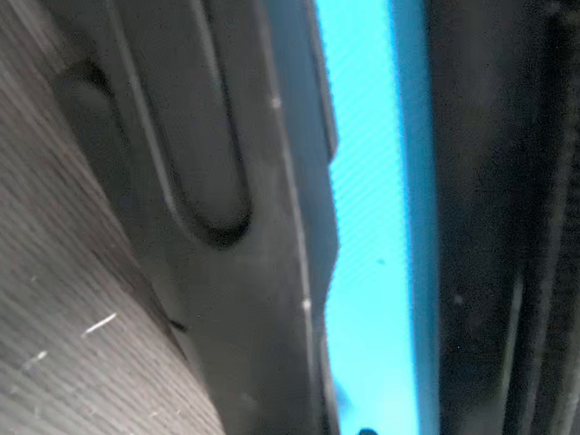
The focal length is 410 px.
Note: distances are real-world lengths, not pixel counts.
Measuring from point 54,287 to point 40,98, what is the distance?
43mm

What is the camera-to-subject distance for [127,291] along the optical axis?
12.5cm

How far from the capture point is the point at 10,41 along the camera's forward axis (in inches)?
3.64

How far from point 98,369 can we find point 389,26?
11.3 centimetres

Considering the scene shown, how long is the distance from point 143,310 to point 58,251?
0.111 feet

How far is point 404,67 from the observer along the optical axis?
0.06 m

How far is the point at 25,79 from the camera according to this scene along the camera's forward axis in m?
0.10

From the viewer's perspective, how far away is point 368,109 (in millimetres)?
63

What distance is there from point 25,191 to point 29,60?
0.092 ft

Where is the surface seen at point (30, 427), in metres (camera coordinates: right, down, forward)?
(-0.065, 0.049, 0.104)

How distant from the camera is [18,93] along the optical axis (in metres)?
0.10

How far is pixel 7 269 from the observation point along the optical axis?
0.10m

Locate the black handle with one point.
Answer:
(259, 318)

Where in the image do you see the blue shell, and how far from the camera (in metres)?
(373, 127), 0.065 metres

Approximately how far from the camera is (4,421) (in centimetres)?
9.8

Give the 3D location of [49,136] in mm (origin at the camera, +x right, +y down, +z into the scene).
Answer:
(-58, -18, 102)
